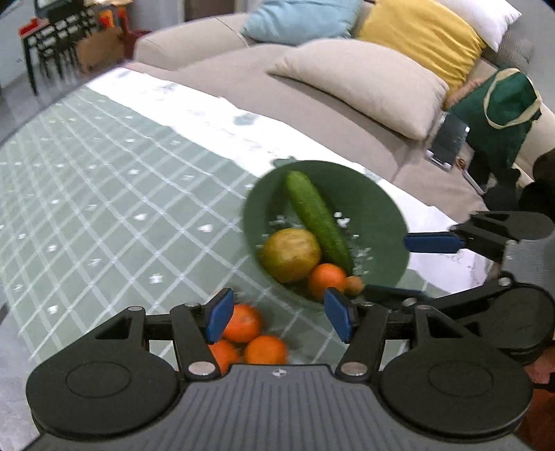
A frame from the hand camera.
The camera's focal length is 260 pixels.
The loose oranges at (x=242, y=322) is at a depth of 0.25 metres.
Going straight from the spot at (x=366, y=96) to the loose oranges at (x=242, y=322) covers 0.52 metres.
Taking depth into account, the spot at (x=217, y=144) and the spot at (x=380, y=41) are 0.73 metres apart.
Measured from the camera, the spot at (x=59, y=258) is 0.29 metres away.
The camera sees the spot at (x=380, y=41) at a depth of 0.67 metres.
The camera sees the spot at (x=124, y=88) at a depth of 0.57 metres.
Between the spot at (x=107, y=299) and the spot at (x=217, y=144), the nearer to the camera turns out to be the spot at (x=107, y=299).
